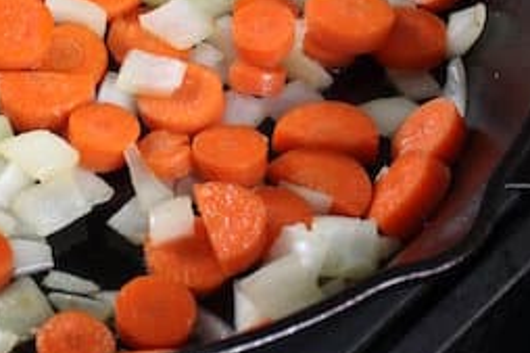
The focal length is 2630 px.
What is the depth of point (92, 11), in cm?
68.3
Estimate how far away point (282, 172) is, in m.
0.647
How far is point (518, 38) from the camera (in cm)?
66.2
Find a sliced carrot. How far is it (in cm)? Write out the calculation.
Pixel: (328, 130)
Edge pixels: (274, 126), (376, 134)
Size in pixels = sqrt((376 - 274)**2 + (134 - 126)**2) = 102 px
Physical size ~ 2.5 cm
Distance = focal length * physical size / size in pixels = 2630 * 2.5 / 102 = 64.5 cm
